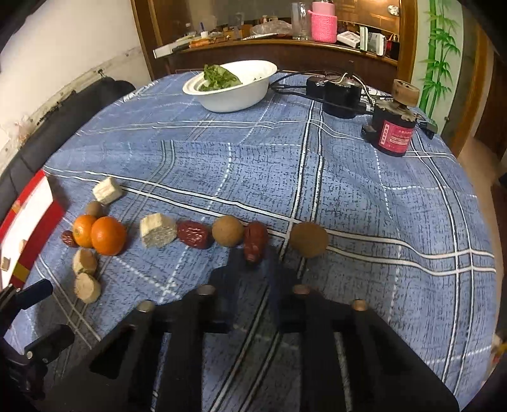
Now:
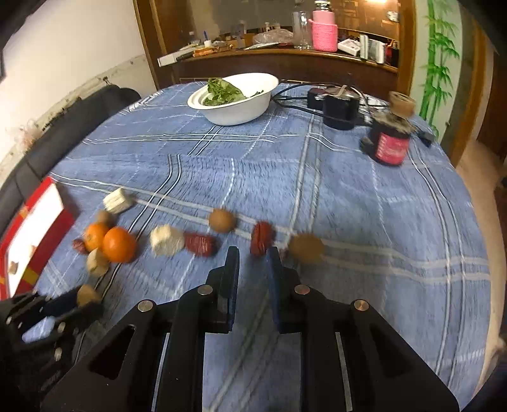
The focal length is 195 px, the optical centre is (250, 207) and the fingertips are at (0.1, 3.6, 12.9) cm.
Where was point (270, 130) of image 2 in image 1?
[268, 116]
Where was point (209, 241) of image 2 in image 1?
[204, 232]
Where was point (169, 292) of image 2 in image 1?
[160, 286]
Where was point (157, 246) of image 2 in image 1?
[147, 237]
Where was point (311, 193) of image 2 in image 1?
[314, 178]
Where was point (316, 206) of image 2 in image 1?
[319, 192]
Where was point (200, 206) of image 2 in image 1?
[194, 193]
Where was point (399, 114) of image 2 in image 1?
[403, 101]
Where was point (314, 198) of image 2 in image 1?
[317, 184]
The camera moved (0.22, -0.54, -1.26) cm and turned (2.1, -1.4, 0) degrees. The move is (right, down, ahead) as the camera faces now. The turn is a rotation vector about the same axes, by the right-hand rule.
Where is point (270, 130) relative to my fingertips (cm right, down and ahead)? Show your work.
Same point in image 1: (268, 116)
Lens distortion: small
Without the rotation = (268, 116) rotated by (-2.1, 1.4, 0) degrees = (272, 124)
Shift in y = 124 − 130 = -6 px, too small to triangulate
Depth by eye ≈ 27.2 cm
Right of the camera ≈ 2.9 cm
Down from the camera ≈ -11.4 cm
Offset = (right, down, depth) − fingertips = (2.9, -11.4, 27.2) − (0.1, 3.6, 12.9) = (2.8, -15.0, 14.3) cm
Between the fingers? no
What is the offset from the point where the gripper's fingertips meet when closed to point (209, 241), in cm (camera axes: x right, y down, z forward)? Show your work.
Same point in image 1: (204, 232)
Lens distortion: small
Without the rotation = (204, 232) rotated by (-2.1, 1.4, 0) degrees = (209, 239)
Shift in y = 239 − 241 = -2 px, too small to triangulate
Depth by eye ≈ 14.7 cm
Right of the camera ≈ -3.2 cm
Down from the camera ≈ 2.7 cm
Offset = (right, down, depth) − fingertips = (-3.2, 2.7, 14.7) − (0.1, 3.6, 12.9) = (-3.3, -0.9, 1.8) cm
Between the fingers? no
